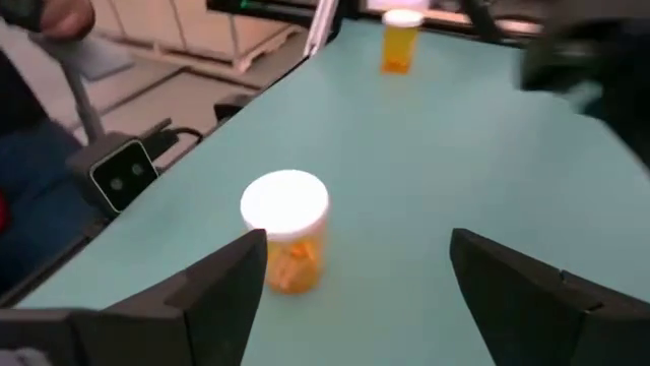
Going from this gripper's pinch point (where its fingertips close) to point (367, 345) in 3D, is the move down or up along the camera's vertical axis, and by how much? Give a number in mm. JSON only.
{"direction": "down", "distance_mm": 71}

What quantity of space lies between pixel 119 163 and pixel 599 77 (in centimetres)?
27.6

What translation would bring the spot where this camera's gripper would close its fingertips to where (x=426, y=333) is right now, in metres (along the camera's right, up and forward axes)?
(0.046, -0.067, 0.077)

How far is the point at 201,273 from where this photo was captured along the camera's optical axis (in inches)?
2.81

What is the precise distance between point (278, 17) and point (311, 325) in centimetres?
54.2

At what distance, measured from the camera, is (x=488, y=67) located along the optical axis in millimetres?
419

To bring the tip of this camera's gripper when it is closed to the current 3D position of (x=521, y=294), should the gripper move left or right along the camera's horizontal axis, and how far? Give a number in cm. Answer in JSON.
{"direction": "right", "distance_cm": 3.3}

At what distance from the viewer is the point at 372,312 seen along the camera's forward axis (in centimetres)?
19.4

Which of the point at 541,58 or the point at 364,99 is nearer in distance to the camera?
the point at 541,58

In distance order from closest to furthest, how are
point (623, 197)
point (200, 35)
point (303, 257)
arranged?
point (303, 257) < point (623, 197) < point (200, 35)

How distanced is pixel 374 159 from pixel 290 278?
0.143 m

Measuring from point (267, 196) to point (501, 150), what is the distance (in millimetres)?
236

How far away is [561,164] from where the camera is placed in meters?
0.289

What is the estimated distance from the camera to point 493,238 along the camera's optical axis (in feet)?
0.763

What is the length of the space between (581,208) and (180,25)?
8.288 ft

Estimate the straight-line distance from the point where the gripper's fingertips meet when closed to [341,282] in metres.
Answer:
0.109

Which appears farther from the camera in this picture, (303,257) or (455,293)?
(455,293)

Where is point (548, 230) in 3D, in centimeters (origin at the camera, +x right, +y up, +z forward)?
(16.2, -3.4, 23.8)

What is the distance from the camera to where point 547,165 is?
0.944 feet

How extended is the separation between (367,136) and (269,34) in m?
2.332

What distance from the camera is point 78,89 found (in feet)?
2.716

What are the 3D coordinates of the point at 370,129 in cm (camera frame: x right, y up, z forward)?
(4.3, 5.4, 32.5)

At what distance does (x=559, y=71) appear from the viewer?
0.471 feet

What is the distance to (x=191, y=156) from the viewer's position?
29.5 cm

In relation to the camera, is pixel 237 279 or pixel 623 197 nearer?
pixel 237 279

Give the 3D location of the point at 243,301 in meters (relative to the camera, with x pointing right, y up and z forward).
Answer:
(-0.022, -0.030, 0.084)

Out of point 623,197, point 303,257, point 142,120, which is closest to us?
point 303,257
